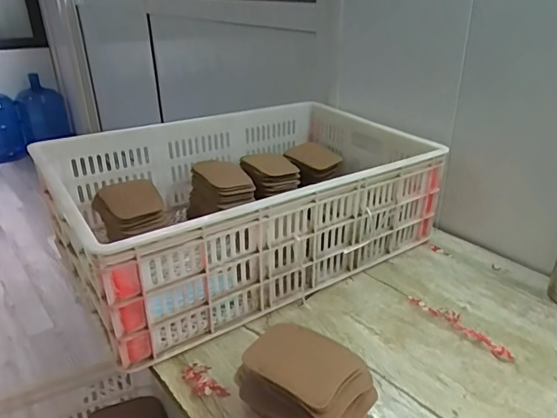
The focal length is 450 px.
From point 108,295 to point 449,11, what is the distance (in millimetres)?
1078

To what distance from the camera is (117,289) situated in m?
0.52

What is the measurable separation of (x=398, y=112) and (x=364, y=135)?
424mm

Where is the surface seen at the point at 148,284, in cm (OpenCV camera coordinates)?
(-15.2, 8.8, 54.1)

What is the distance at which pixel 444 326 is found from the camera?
0.65 metres

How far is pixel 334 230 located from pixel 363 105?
741 millimetres

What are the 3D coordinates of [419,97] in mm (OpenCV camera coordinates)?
(426, -336, 1325)

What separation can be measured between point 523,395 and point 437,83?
3.235 ft

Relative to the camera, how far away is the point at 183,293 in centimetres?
57.5

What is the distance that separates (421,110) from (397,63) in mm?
218

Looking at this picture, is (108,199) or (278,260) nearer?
(278,260)

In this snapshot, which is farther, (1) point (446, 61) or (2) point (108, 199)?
(1) point (446, 61)

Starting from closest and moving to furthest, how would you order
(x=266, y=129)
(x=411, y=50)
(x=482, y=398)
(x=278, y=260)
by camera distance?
(x=482, y=398) < (x=278, y=260) < (x=266, y=129) < (x=411, y=50)

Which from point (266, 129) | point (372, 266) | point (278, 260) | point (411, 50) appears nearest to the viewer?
point (278, 260)

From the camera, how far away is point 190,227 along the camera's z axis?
1.759 ft

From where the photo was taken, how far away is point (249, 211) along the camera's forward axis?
1.903 feet

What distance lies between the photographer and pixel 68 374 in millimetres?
768

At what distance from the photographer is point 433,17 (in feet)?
3.73

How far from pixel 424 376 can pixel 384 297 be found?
16.9cm

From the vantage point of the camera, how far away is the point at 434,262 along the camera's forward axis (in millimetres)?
804

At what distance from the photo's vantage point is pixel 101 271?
0.50m

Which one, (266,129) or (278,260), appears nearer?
(278,260)

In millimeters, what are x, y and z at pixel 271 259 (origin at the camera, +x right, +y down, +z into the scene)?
(-9, 72, 645)
